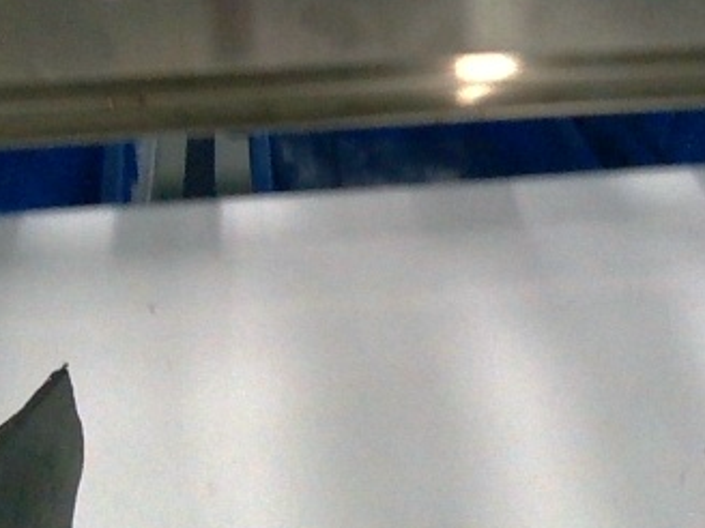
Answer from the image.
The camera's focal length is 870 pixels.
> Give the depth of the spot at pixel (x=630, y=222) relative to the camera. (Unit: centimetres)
45.6 centimetres
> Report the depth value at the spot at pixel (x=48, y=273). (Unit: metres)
0.418 metres
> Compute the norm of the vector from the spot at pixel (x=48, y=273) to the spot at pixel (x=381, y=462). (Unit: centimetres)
18.5 centimetres
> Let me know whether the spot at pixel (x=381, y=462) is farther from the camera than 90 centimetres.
no
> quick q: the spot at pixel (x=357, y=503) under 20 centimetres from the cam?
no
